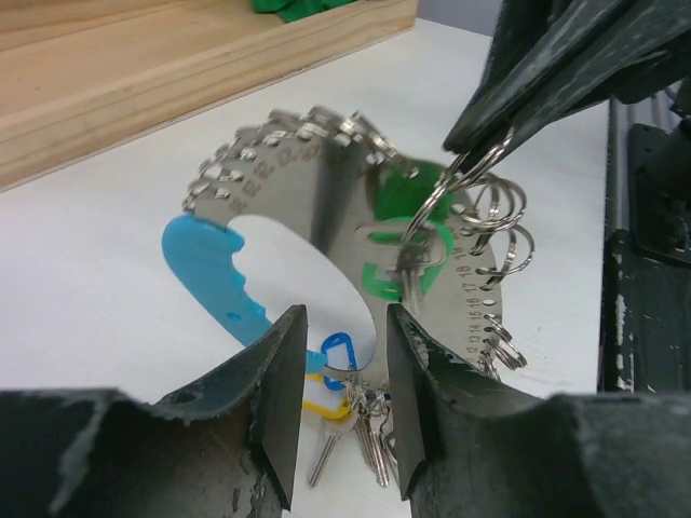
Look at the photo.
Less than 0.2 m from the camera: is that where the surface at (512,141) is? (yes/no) yes
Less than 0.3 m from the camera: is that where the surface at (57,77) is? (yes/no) no
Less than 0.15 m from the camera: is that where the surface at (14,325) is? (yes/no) no
